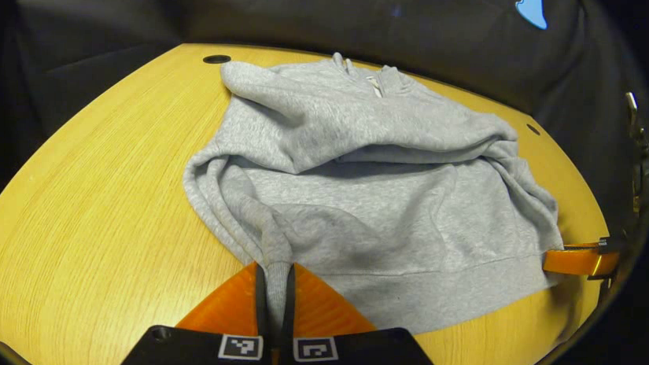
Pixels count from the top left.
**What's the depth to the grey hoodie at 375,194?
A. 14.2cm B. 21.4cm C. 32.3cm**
B

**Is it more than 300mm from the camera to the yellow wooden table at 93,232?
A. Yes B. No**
B

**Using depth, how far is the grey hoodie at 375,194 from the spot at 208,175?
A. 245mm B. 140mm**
B

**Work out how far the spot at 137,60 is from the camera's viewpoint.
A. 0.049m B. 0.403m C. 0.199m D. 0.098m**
B

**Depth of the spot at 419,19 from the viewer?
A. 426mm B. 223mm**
A

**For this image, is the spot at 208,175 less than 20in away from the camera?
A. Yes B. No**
A

